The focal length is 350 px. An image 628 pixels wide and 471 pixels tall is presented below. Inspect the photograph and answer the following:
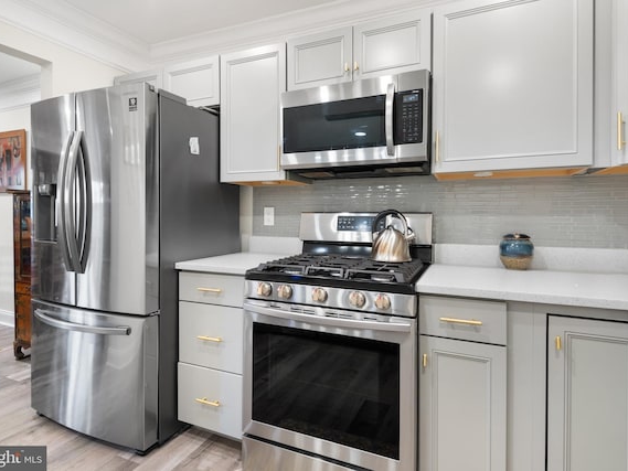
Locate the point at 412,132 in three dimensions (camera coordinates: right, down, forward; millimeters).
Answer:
(482, -503, 1726)

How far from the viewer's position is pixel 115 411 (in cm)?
187

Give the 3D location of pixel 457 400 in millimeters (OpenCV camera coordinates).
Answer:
(563, 649, 1376)

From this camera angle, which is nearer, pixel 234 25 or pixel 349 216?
pixel 349 216

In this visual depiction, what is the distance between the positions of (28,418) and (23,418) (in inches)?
1.0

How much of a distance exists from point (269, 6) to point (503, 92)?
1646mm

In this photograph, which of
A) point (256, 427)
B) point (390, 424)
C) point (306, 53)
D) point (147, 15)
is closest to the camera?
point (390, 424)

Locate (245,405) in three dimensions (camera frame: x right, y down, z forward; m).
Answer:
(-0.33, 0.83, 1.74)

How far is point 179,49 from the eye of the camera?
2.90 m

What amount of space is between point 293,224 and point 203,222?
1.96 ft

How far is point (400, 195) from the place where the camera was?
214 centimetres

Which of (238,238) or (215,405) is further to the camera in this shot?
(238,238)

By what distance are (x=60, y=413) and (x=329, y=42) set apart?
257 centimetres

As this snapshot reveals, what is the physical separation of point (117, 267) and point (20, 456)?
108 centimetres

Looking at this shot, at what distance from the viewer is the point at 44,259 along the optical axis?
2.09 meters

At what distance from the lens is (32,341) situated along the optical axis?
2166 millimetres

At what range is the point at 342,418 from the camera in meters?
1.53

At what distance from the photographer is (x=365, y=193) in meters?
2.24

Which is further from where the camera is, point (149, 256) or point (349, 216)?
point (349, 216)

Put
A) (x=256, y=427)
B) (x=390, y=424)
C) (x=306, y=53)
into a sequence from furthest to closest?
1. (x=306, y=53)
2. (x=256, y=427)
3. (x=390, y=424)

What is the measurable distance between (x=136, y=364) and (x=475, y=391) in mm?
1600

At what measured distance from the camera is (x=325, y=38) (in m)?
1.96

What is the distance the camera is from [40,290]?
2128 millimetres
